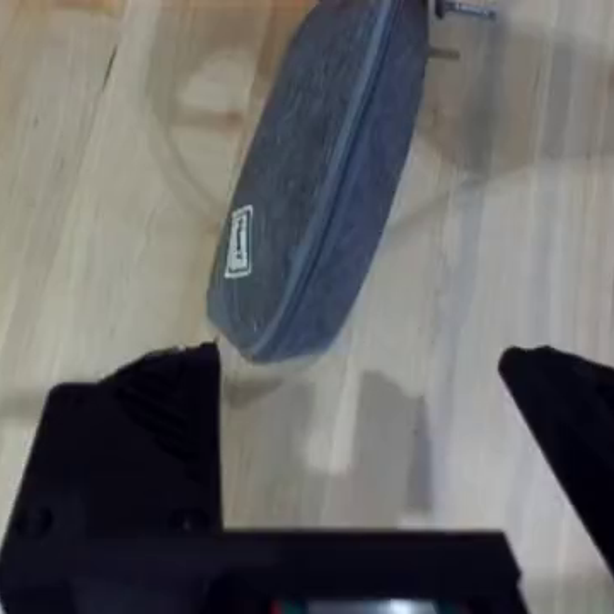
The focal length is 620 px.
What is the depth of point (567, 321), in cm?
38.1
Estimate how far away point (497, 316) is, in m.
0.379
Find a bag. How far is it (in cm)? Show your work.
Position in the image: (239, 243)
Endpoints: (248, 150), (393, 199)
Span in pixels = √((393 - 248)² + (199 - 150)²) = 153 px
Real span ≈ 8.5 cm
Distance from the camera = focal length · real span / span in pixels = 620 · 8.5 / 153 = 34.4 cm
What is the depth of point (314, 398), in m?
0.363
